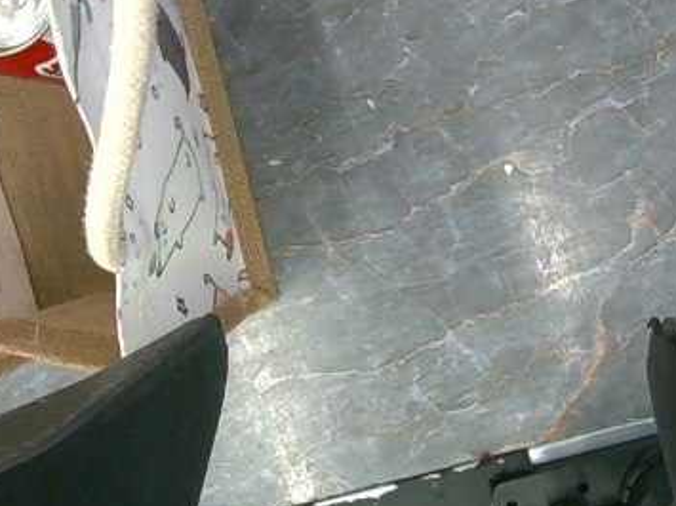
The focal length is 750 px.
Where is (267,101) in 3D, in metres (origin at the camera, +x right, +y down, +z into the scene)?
(-0.036, -0.079, 0.398)

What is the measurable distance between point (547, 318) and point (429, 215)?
0.084 m

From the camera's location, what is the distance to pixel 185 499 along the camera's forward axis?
13.0cm

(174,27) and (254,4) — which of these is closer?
(174,27)

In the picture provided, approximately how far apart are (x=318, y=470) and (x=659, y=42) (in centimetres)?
29.5

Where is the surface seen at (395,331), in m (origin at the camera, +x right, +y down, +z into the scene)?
(0.032, 0.043, 0.404)

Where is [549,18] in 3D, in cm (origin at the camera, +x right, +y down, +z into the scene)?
(10.8, -12.0, 36.9)

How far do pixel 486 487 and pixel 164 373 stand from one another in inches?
12.84

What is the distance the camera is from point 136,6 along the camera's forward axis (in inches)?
6.81

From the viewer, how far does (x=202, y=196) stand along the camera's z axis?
13.75 inches

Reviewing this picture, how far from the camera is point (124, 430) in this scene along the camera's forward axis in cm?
10.6

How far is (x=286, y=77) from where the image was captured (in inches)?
15.55

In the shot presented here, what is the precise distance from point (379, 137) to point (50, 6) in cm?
18.1

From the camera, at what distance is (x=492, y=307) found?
394 millimetres

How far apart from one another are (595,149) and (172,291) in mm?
220

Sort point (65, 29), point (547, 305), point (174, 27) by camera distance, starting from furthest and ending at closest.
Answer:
point (547, 305)
point (174, 27)
point (65, 29)

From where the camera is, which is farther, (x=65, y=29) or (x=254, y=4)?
(x=254, y=4)

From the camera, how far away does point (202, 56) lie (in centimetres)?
39.8

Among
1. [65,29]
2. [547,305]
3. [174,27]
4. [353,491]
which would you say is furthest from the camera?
[353,491]

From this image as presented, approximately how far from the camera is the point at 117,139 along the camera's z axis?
0.194 m

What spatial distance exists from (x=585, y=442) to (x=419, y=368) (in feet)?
0.331

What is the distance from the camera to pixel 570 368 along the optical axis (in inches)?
15.42
